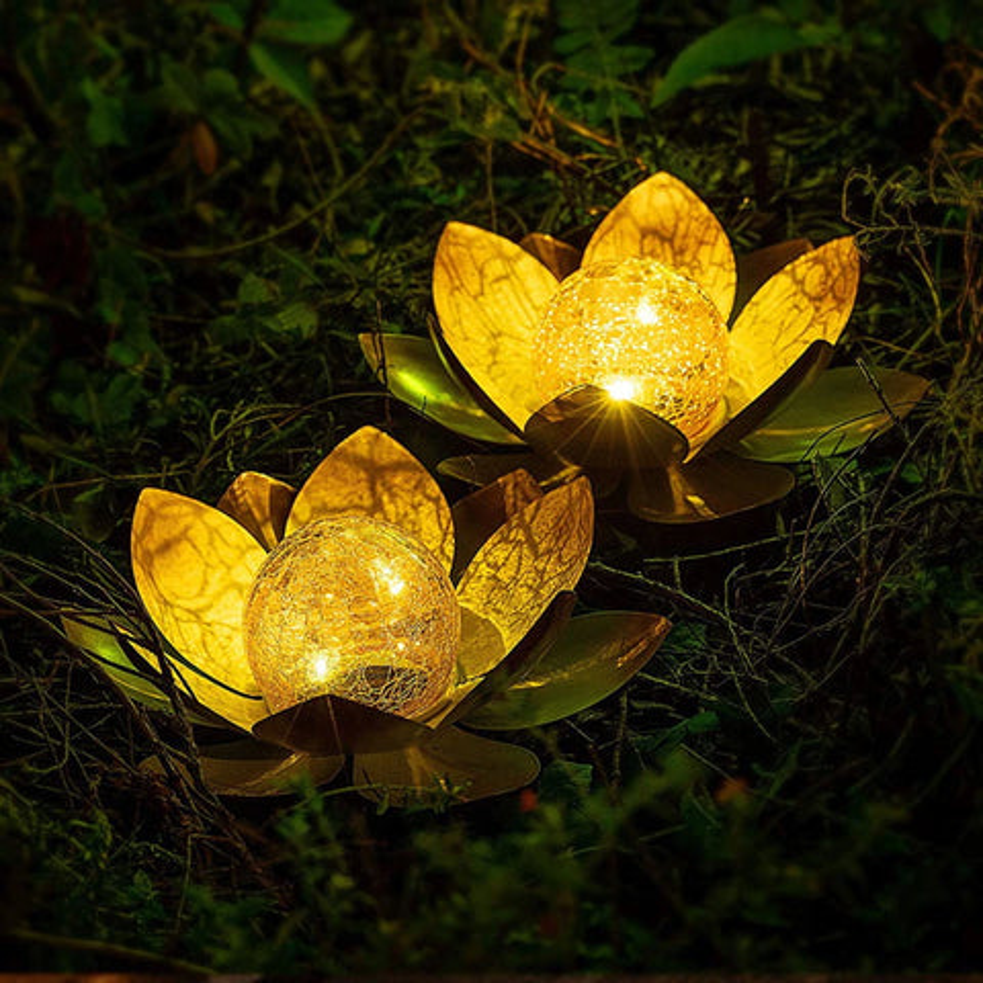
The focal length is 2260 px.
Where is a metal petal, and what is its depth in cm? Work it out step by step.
Pixel: (199, 592)
Edge pixels: (166, 492), (240, 721)
Span in the image = √((240 - 166)² + (721 - 492)²) = 241 px
Actual span ≈ 9.2 cm
Distance from the camera = focal length · actual span / span in the image = 2260 · 9.2 / 241 = 86.3 cm
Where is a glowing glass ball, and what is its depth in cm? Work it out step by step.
Pixel: (353, 619)
Edge pixels: (246, 603), (459, 633)
Span in the image = √((459 - 246)² + (633 - 603)²) = 215 px
Actual span ≈ 7.8 cm
Distance from the camera = focal length · actual span / span in the image = 2260 · 7.8 / 215 = 82.0 cm
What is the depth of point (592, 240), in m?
0.997
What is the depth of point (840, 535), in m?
0.905
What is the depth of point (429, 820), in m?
0.802
